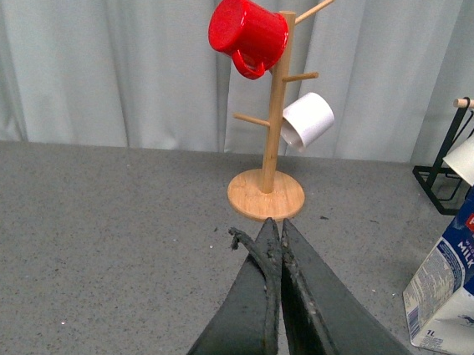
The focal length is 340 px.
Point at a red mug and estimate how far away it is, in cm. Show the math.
Pixel: (251, 33)
Endpoints: (211, 19), (281, 54)
Size in the image = sqrt((281 - 211)**2 + (54 - 19)**2) = 78 px
Physical size ~ 9.2 cm
Depth = focal length * physical size / size in the image = 340 * 9.2 / 78 = 40.1 cm
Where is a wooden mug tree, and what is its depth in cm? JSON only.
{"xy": [262, 193], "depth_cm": 55.8}
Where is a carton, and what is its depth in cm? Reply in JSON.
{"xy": [456, 296], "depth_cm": 31.0}
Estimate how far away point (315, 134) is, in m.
0.499
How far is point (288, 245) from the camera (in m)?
0.085
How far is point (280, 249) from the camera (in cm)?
8.4
